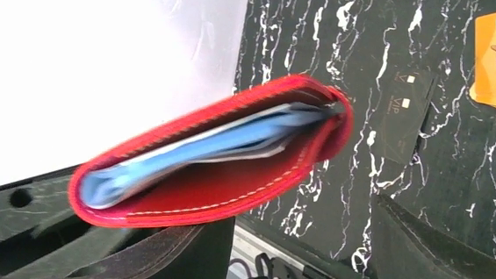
The wallet or the black VIP credit card at column 402, row 108: which one is farther away from the camera?
the black VIP credit card
How long is it, the black VIP credit card at column 402, row 108? In millimetres, please.
around 115 mm
Can you tell how far the red card holder is from the camera? In millimetres, please.
around 110 mm
